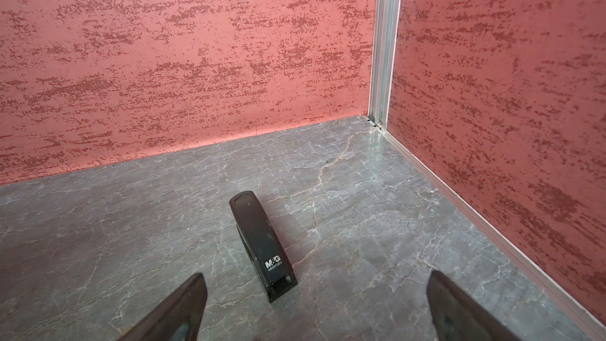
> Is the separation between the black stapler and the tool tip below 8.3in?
yes
